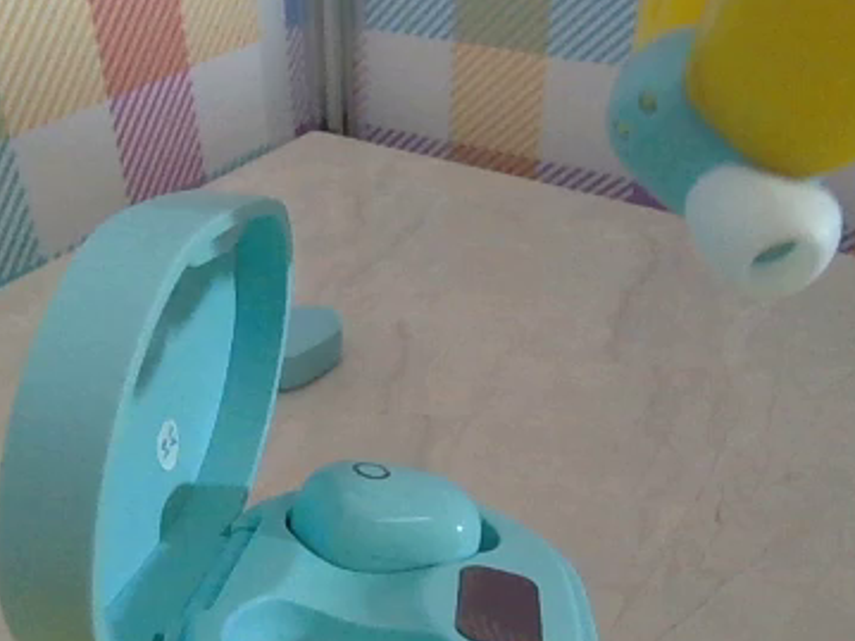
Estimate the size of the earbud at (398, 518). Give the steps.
Real size: about 2.1 cm
Opposite edges: (291, 518), (479, 518)
Apparent size = 479 - 291 = 188 px
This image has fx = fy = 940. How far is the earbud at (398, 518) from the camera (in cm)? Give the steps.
Distance from the camera = focal length * real size / apparent size = 940 * 2.1 / 188 = 10.5 cm
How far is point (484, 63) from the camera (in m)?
0.797
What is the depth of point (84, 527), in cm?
6.3
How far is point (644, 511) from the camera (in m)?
0.426
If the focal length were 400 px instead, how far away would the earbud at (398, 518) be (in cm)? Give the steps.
Distance from the camera = focal length * real size / apparent size = 400 * 2.1 / 188 = 4.5 cm
